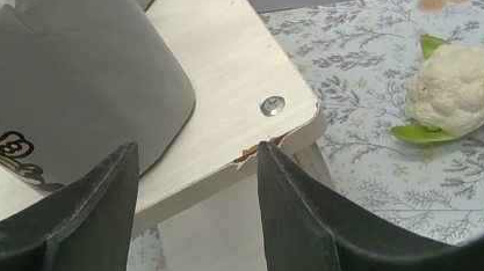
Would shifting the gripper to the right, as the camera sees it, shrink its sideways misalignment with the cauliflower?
Yes.
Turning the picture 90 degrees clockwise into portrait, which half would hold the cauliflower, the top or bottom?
Bottom.
